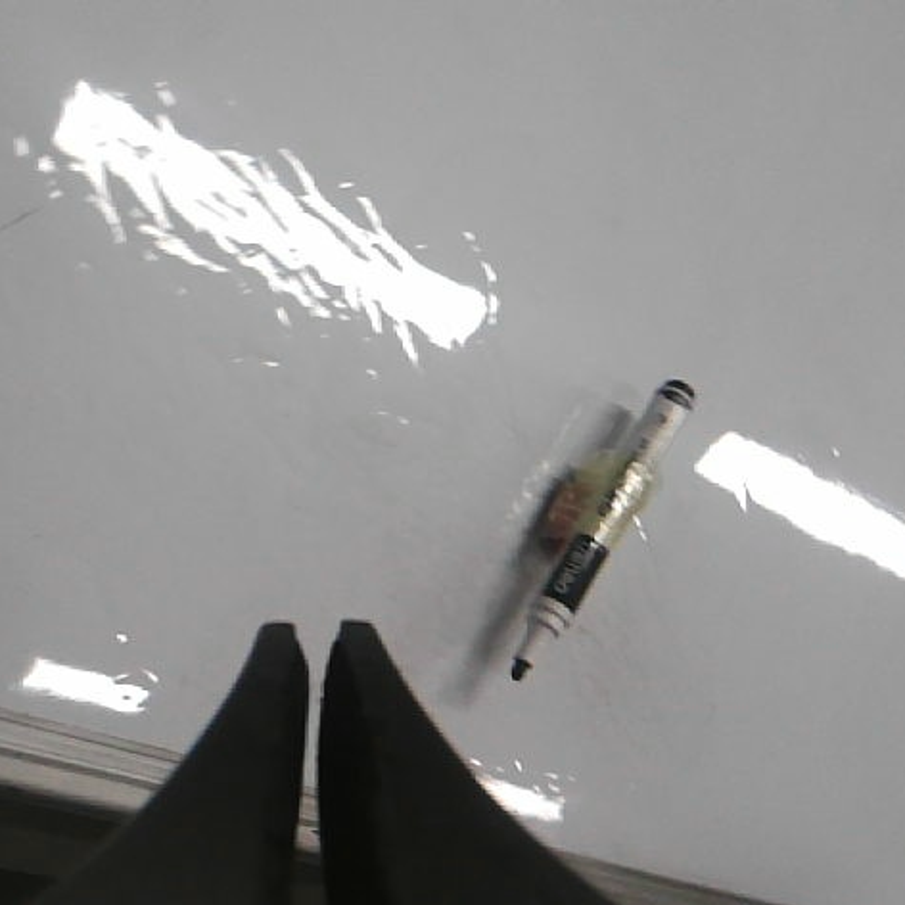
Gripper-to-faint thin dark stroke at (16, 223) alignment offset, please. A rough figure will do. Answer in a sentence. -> Relative to where the gripper currently aims, the faint thin dark stroke at (16, 223) lies 82 millimeters to the left and 31 millimeters up.
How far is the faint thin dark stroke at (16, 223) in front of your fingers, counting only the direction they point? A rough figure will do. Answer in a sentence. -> In the pointing direction, the distance still to close between the jaws and the faint thin dark stroke at (16, 223) is 170 millimeters.
